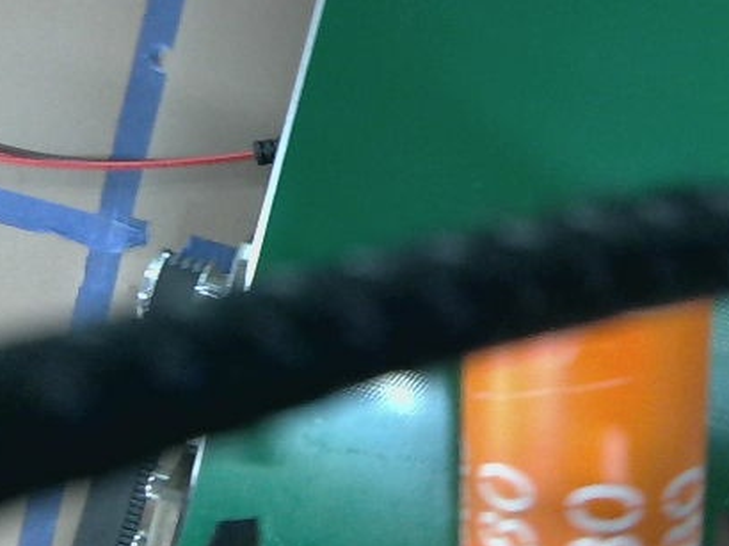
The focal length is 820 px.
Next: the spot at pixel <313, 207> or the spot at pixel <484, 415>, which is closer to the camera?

the spot at pixel <484, 415>

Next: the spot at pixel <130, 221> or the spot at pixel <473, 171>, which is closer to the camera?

the spot at pixel <473, 171>

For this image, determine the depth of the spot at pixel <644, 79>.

16.6 centimeters

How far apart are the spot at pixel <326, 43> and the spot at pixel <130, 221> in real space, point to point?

10.5 centimeters

